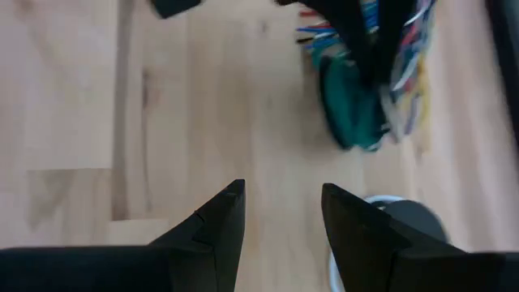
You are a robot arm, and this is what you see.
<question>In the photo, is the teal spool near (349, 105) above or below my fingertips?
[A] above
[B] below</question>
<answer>A</answer>
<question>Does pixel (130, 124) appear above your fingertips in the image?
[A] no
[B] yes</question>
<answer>B</answer>
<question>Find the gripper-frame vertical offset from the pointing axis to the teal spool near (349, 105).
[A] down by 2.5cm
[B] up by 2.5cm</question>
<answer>B</answer>
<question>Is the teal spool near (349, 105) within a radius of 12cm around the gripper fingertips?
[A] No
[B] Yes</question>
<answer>B</answer>
